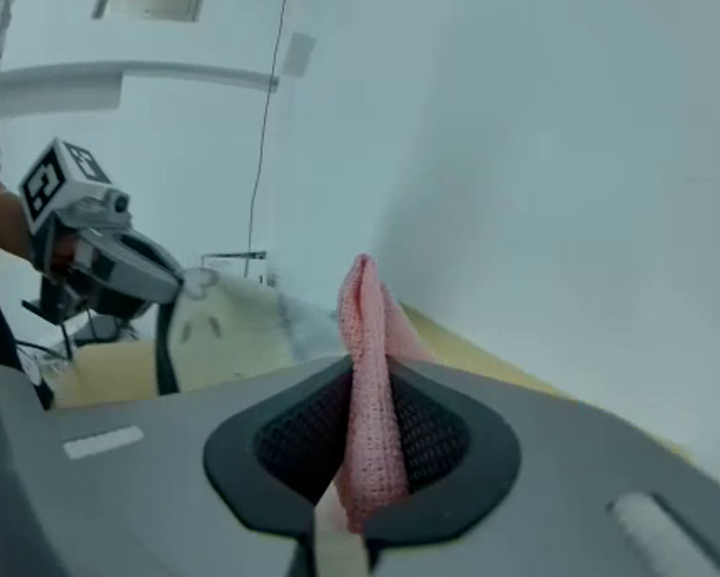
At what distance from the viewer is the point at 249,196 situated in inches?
40.21

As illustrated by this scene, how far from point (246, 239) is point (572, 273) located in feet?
3.841

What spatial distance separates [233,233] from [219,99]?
23.15 inches

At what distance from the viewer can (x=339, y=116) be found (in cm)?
63.8

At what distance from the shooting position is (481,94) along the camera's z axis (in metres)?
0.297

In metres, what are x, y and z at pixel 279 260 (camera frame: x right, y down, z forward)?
(-0.382, -0.127, 1.164)

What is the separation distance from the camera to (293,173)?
0.949m

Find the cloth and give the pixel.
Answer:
[365,331]

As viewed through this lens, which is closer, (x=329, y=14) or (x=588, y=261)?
(x=588, y=261)

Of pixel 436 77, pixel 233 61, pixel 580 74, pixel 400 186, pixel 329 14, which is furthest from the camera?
pixel 233 61

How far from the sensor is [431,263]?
0.470 meters

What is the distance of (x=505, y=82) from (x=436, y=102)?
5.56 inches

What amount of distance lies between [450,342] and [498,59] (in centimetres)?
47.6

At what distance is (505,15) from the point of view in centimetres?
21.0

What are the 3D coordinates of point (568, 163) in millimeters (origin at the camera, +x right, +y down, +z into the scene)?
(265, -145, 232)

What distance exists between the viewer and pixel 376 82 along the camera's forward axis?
48.9cm

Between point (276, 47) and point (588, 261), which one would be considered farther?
point (276, 47)

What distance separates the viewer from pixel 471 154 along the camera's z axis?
346 millimetres
